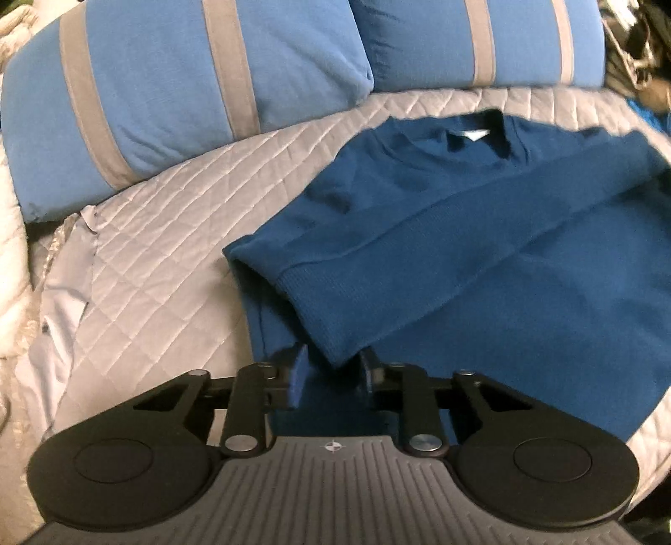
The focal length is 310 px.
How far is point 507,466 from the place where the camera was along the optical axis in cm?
4.6

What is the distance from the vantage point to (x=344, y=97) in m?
0.380

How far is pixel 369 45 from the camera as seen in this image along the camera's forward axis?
354 mm

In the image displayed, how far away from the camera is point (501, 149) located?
273 mm

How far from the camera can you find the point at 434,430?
2.46 inches

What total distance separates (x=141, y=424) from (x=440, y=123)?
36.5 centimetres

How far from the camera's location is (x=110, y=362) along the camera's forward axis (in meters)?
0.213

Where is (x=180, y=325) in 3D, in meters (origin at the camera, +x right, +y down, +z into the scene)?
(-0.124, 0.037, 0.224)

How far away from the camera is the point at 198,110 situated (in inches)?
13.00

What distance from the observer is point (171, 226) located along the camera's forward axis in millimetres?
312

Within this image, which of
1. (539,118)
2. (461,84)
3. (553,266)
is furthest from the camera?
(461,84)

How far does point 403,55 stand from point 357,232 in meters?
0.350

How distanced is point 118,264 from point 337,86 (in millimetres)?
361

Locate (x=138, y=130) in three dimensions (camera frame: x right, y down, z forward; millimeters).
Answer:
(-257, -195, 310)

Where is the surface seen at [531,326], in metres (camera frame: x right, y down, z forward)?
(0.108, 0.026, 0.144)

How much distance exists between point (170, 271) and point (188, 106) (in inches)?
8.83

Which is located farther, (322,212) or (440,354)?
(322,212)

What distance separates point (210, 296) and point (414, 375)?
0.193 metres

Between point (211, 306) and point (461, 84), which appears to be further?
point (461, 84)

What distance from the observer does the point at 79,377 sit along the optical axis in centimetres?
20.6

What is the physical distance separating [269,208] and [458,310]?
0.213m

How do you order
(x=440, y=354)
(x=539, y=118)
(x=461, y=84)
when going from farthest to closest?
(x=461, y=84)
(x=539, y=118)
(x=440, y=354)
